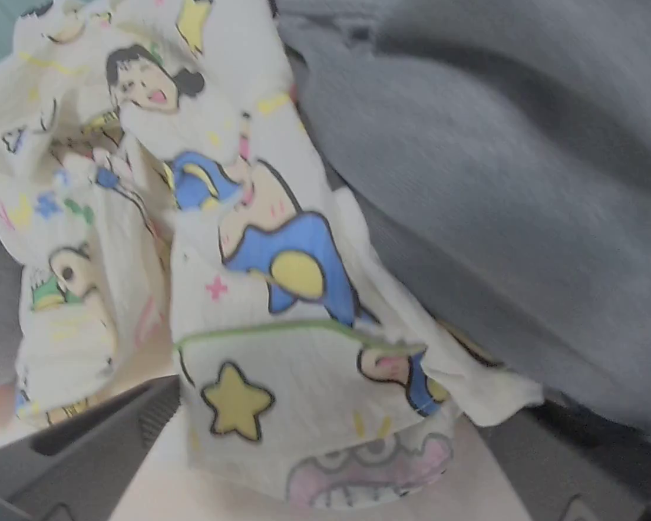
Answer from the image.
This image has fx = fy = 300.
**Question:** is the point at (187, 181) closer than 6 centimetres to the camera
(Y/N)
**Answer:** N

**Question:** Estimate depth: the point at (339, 148). Reply in plain English.
**Answer:** The estimated depth of the point at (339, 148) from the camera is 6.6 centimetres.

**Question:** Give me the depth of the point at (135, 80). Reply in plain English.
**Answer:** From where the picture was taken, the point at (135, 80) is about 9.0 centimetres away.

**Question:** Distance between the point at (247, 60) and the point at (339, 148) please
Reply in plain English.
**Answer:** As the crow flies, the point at (247, 60) to the point at (339, 148) is 4.3 centimetres.

**Question:** So how far away from us is the point at (106, 213) in this picture? Reply in plain English.
**Answer:** In this image, the depth of the point at (106, 213) is roughly 8.2 centimetres.

**Question:** distance camera the point at (247, 60)
Reply in plain English.
**Answer:** The z-distance from the camera to the point at (247, 60) is 7.6 centimetres.

